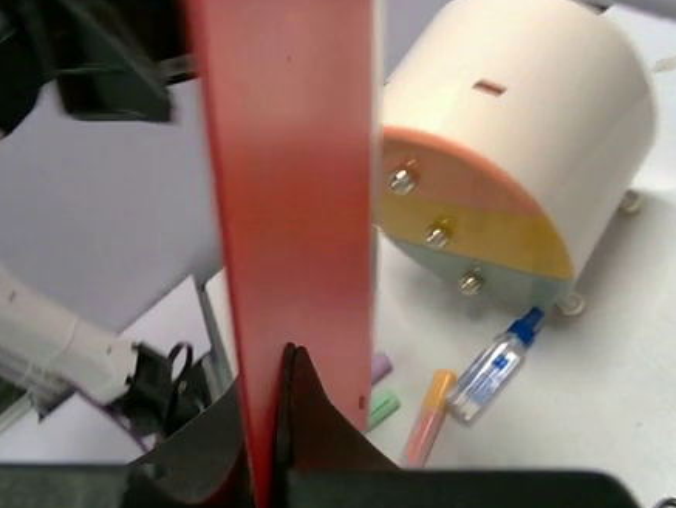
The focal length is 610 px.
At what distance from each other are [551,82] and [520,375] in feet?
0.880

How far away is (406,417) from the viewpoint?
62.0 cm

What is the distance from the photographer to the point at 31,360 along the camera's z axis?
0.604m

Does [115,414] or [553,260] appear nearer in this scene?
[553,260]

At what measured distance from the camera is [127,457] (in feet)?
2.702

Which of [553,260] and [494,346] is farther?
[494,346]

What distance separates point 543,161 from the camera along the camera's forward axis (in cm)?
45.5

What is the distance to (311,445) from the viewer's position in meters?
0.084

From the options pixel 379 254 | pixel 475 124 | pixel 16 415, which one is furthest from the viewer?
pixel 16 415

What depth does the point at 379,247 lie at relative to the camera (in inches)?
31.54

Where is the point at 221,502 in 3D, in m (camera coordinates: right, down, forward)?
(-0.009, 0.019, 0.045)

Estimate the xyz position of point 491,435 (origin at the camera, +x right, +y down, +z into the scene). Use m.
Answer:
(0.142, 0.169, 0.558)

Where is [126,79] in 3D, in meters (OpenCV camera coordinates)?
(-0.098, -0.080, 0.281)

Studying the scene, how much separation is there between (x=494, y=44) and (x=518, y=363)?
289 mm

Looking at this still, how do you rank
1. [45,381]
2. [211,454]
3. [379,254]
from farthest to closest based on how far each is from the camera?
[45,381], [379,254], [211,454]

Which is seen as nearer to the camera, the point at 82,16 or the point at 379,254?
the point at 82,16

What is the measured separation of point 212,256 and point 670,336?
2.275 ft

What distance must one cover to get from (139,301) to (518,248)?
0.701 meters

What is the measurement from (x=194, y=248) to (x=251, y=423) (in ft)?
3.045

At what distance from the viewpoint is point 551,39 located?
1.577ft

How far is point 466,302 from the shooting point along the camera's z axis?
667mm

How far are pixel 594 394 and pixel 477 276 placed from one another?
149 millimetres

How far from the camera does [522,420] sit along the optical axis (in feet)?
1.808
